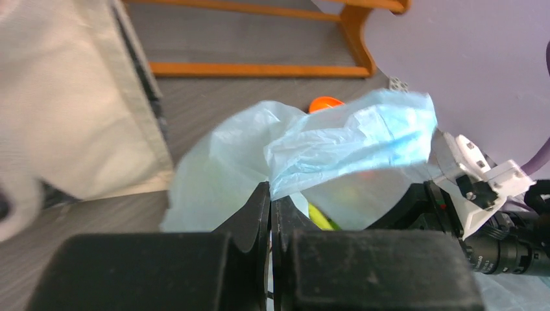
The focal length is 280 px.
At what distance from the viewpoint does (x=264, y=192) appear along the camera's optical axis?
0.414ft

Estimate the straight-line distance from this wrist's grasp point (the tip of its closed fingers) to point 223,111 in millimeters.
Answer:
347

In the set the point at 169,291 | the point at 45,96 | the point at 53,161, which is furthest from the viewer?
the point at 53,161

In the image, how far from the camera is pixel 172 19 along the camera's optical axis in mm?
524

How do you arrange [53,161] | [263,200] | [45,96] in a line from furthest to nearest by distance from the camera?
[53,161]
[45,96]
[263,200]

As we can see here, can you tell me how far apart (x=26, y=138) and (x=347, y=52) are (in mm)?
638

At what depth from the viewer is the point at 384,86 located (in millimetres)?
658

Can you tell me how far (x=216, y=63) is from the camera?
51.1 centimetres

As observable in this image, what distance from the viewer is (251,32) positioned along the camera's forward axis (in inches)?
22.86

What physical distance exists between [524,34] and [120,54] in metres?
0.656

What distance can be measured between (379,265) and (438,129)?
78.9 cm

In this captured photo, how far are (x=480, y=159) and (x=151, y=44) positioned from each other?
50.0 cm

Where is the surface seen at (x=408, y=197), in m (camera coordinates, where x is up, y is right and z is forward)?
(-0.039, 0.125, 0.261)

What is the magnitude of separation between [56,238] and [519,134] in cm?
83.4

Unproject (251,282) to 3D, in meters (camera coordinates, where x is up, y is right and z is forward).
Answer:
(-0.025, -0.005, 0.054)

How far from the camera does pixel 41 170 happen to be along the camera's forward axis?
0.191m

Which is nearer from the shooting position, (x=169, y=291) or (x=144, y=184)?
(x=169, y=291)

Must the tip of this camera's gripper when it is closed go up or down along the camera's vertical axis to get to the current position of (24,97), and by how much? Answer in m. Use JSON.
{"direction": "up", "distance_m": 0.050}

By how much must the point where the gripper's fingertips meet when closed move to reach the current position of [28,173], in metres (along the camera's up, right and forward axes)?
(0.008, -0.139, 0.011)

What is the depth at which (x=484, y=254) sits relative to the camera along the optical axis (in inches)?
9.25

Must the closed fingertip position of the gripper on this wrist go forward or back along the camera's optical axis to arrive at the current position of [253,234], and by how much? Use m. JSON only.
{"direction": "back", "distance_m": 0.069}

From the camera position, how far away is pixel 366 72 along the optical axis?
24.33 inches

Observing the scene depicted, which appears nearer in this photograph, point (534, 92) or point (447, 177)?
point (447, 177)

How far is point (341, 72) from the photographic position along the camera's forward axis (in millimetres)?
595

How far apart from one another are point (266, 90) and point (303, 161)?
411mm

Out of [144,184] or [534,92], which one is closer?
[144,184]

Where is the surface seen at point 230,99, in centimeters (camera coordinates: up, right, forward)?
(9.9, -7.8, 48.9)
